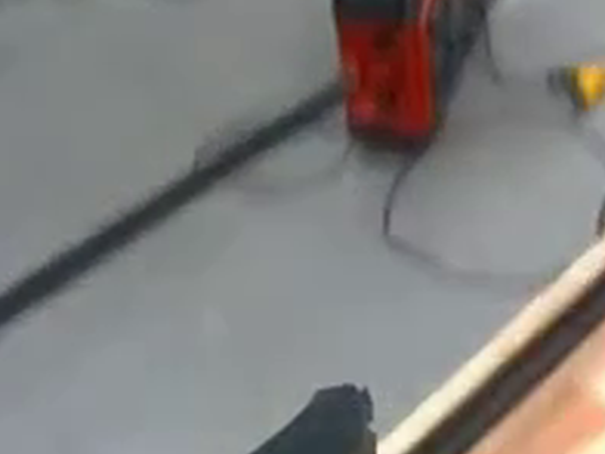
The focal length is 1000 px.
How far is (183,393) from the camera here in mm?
1649

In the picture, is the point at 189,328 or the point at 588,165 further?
the point at 588,165

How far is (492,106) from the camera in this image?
2.030m

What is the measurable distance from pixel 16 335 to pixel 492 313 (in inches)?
32.01

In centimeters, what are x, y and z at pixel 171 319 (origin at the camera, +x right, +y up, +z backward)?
(-21.7, -16.0, -176.3)

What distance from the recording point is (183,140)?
208.2cm

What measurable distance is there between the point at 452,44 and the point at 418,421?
146.5 centimetres

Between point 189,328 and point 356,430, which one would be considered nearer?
point 356,430

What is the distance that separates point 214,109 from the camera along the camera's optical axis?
2.139 metres

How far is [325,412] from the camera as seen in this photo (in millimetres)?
96

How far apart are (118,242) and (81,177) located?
0.675 ft

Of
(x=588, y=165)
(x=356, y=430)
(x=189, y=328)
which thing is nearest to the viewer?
(x=356, y=430)

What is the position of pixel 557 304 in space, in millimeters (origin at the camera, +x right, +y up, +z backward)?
(158, -48, -604)

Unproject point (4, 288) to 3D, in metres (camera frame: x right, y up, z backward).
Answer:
(-0.520, -0.111, -1.869)

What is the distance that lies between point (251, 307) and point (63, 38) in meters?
0.951

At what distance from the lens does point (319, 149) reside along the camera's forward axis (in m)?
2.005

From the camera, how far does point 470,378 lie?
580 millimetres

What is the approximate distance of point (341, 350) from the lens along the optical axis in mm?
1666

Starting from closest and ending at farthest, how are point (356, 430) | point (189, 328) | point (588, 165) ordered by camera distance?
point (356, 430)
point (189, 328)
point (588, 165)

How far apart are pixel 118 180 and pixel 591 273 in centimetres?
151.1

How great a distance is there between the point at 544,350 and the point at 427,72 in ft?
4.157

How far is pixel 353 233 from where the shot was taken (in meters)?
1.840
